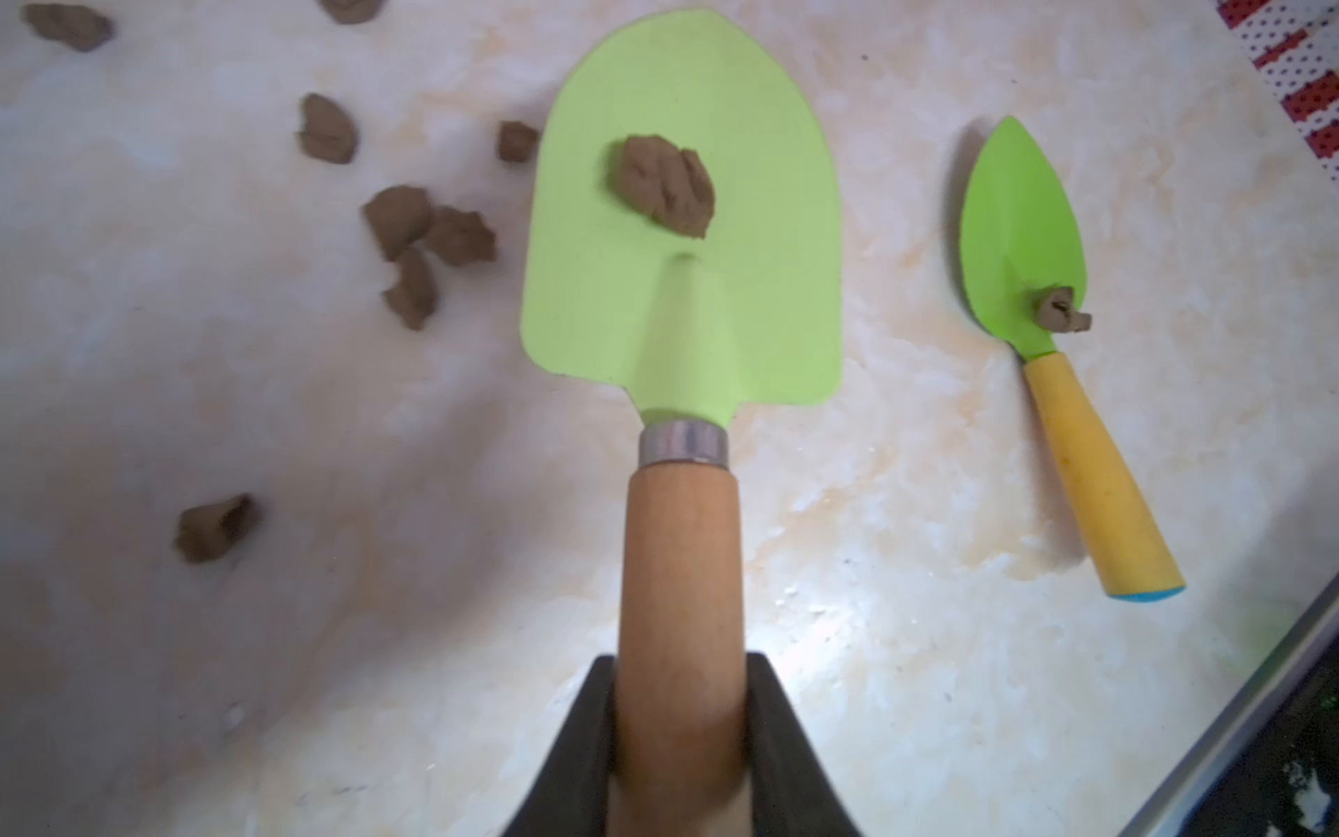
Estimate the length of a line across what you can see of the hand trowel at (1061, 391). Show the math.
True span ≈ 20.2 cm
Edge pixels: (986, 142), (1124, 599)
Span in pixels = √((1124 - 986)² + (599 - 142)²) = 477 px
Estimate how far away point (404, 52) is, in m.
0.207
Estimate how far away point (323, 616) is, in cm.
17.0
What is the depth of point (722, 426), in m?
0.094
